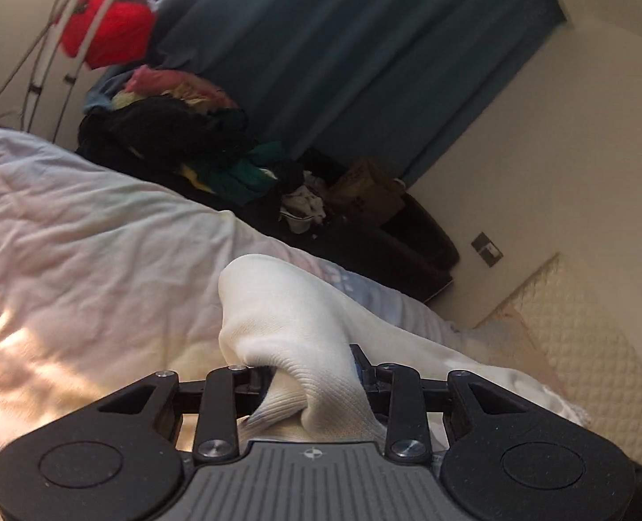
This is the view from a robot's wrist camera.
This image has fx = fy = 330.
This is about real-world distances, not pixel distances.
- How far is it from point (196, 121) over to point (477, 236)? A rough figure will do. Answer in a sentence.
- It comes to 1290 millimeters.
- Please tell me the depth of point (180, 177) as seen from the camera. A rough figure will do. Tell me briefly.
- 898 millimeters or so.
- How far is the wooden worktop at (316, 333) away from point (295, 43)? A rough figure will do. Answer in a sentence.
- I don't see the wooden worktop anywhere in the frame.
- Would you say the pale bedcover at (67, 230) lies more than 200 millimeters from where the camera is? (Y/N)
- Y
